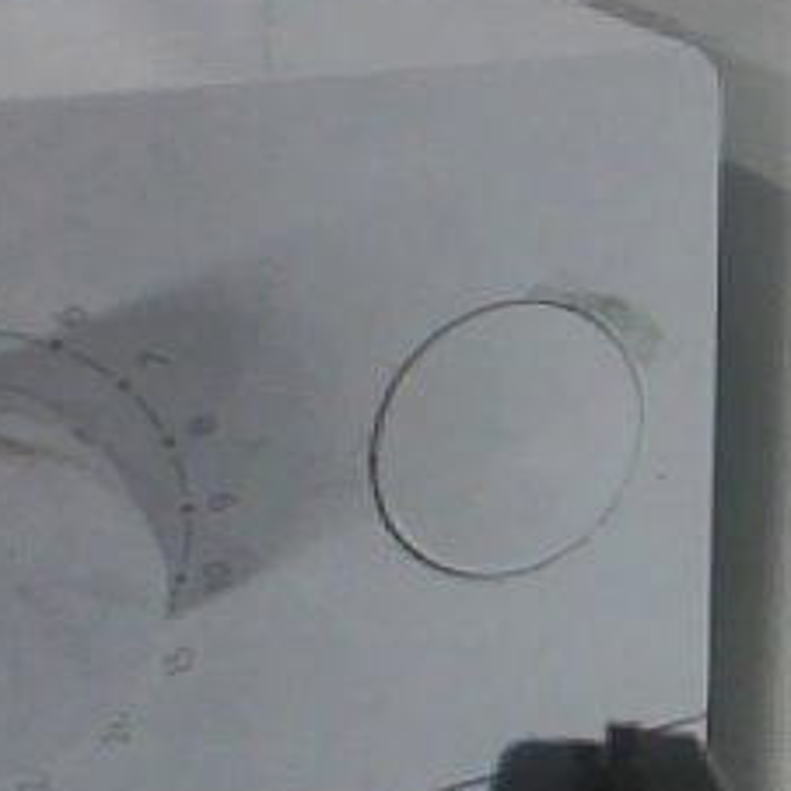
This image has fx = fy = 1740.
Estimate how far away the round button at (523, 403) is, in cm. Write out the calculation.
Real size ≈ 3.5 cm
Endpoints: (441, 569), (571, 309)
Size in pixels = √((571 - 441)² + (569 - 309)²) = 291 px
Depth = focal length × real size / size in pixels = 1740 × 3.5 / 291 = 20.9 cm
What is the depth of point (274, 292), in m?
0.191
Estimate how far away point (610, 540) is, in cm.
22.2
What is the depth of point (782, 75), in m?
0.229
